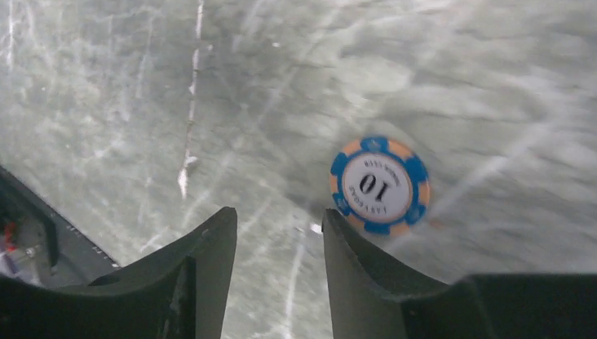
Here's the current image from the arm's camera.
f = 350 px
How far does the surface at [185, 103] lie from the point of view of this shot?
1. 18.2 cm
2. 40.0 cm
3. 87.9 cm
1. 18.2 cm

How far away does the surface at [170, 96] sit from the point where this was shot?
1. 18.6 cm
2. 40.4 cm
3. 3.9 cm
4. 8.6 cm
1. 18.6 cm

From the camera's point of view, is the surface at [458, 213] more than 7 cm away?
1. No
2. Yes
2. Yes

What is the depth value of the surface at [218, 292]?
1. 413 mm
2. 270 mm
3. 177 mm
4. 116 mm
4. 116 mm

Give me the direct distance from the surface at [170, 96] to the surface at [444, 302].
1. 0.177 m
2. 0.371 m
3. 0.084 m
1. 0.177 m

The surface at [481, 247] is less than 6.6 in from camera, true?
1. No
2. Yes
2. Yes

